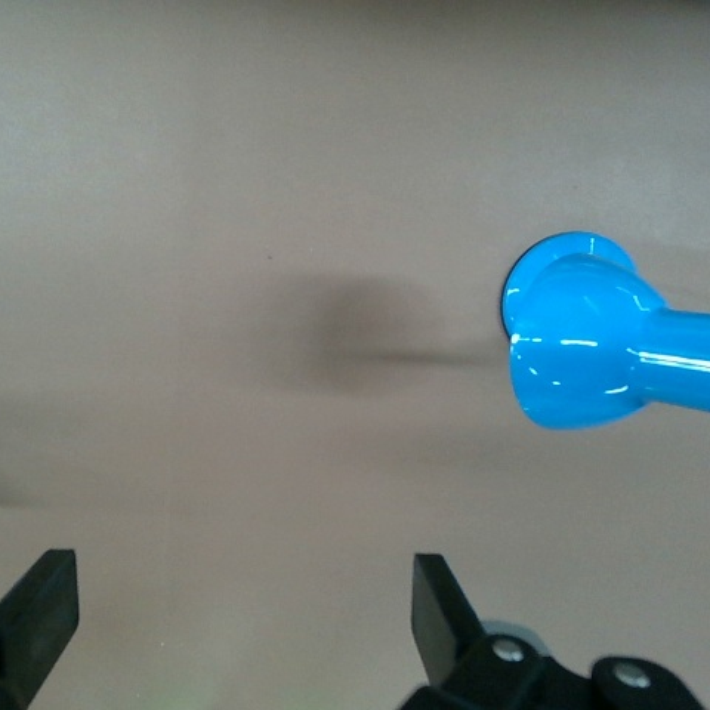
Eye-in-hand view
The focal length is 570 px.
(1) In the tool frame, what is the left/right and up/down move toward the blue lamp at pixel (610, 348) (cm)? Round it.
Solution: right by 20, up by 5
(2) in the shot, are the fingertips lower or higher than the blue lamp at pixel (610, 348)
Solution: lower
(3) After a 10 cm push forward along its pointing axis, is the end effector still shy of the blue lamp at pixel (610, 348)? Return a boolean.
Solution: true
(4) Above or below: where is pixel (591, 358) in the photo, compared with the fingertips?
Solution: above
